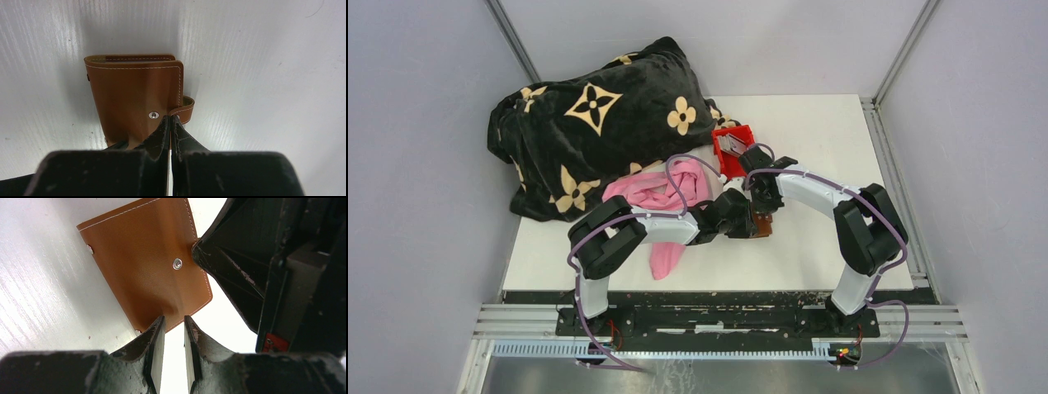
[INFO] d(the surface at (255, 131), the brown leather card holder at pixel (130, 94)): 0.158 m
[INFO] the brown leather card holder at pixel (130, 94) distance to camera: 0.141 m
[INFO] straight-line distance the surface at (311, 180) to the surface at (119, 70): 0.352 m
